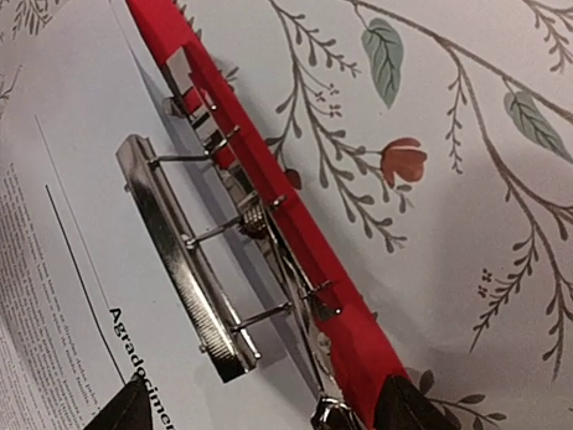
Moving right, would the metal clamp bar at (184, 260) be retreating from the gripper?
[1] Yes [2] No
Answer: [2] No
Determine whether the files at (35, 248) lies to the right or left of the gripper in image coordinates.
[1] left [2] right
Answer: [1] left
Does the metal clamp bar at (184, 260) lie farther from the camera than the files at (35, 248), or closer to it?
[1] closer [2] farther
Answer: [1] closer
